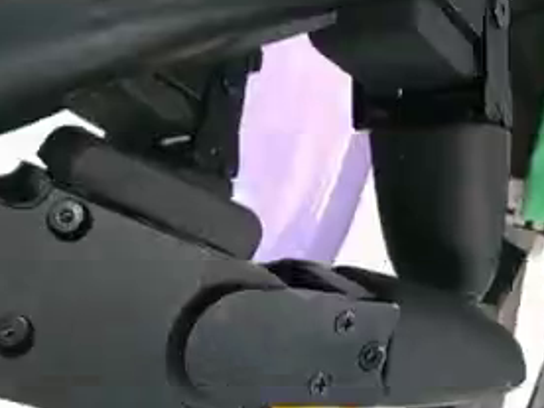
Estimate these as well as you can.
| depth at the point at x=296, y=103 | 0.421 m |
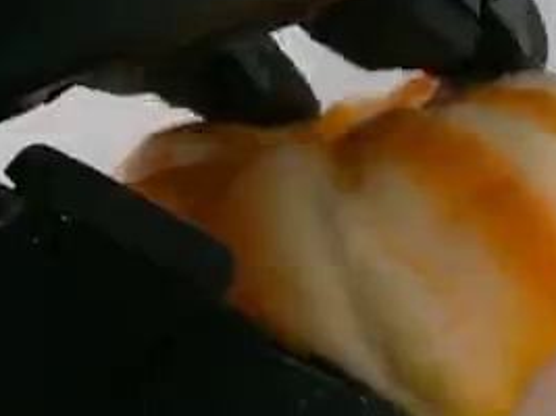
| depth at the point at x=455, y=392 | 0.129 m |
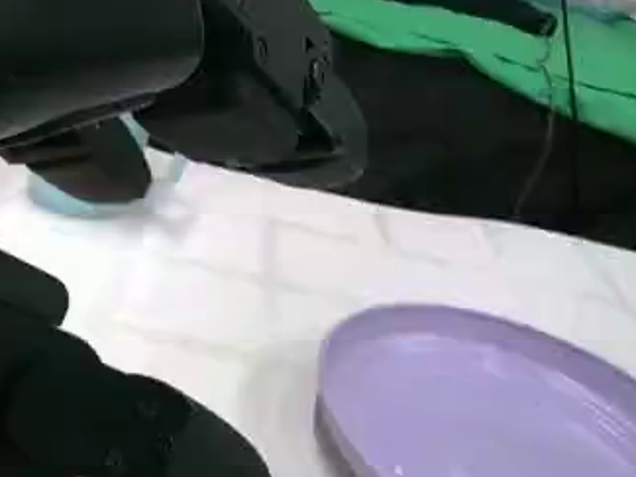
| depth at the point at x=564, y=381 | 0.433 m |
